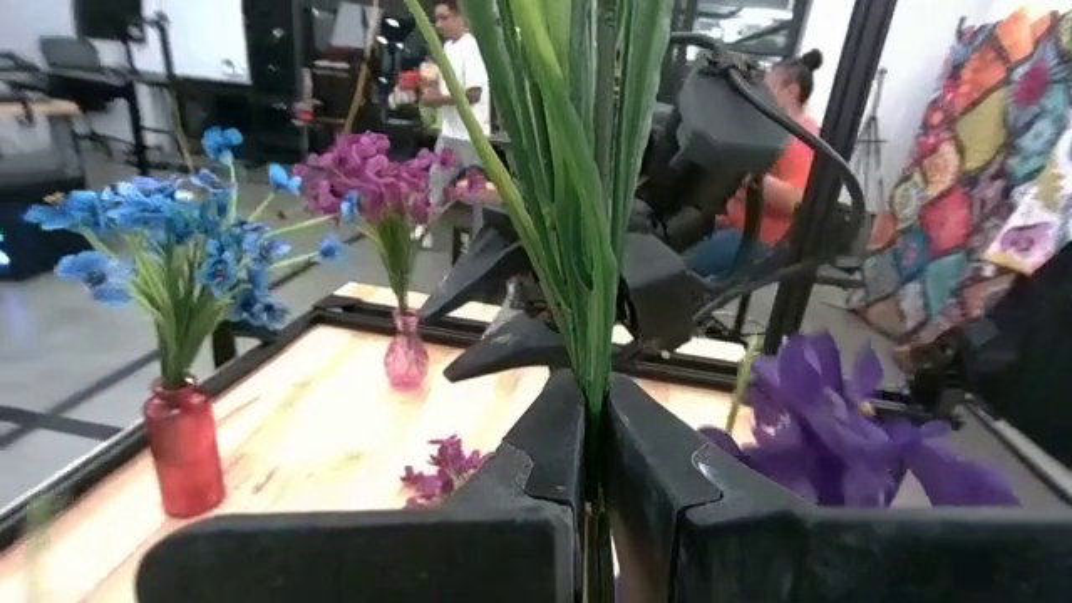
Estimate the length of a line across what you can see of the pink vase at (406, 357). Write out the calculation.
Actual span: about 10.9 cm
Opposite edges: (406, 310), (406, 389)
Span in pixels = 389 - 310 = 79 px
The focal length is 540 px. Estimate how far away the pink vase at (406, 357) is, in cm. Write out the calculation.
Distance from the camera = focal length * actual span / span in pixels = 540 * 10.9 / 79 = 74.5 cm
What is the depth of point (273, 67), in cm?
439.7
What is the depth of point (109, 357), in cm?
220.9
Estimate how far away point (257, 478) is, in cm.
56.0
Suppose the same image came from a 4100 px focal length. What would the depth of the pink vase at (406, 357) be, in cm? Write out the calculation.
Distance from the camera = focal length * actual span / span in pixels = 4100 * 10.9 / 79 = 565.7 cm
